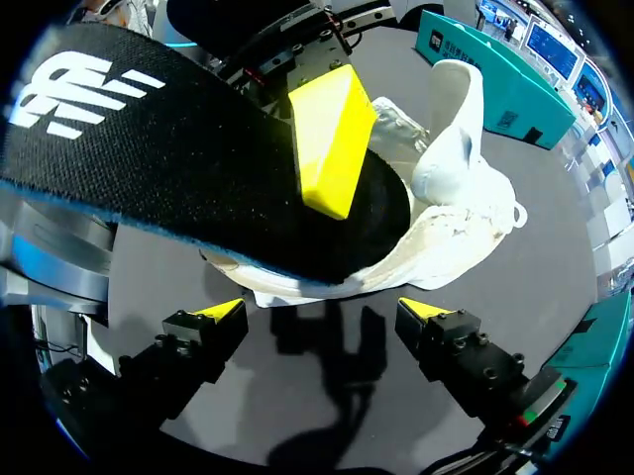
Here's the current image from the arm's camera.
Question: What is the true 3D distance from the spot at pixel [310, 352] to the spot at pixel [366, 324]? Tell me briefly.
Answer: Looks like 55 mm.

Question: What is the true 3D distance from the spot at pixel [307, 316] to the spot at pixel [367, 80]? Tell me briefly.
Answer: Looks like 372 mm.

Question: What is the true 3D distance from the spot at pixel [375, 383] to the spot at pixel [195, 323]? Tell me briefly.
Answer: Looks like 163 mm.

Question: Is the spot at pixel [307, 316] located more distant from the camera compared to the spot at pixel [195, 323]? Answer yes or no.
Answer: Yes.

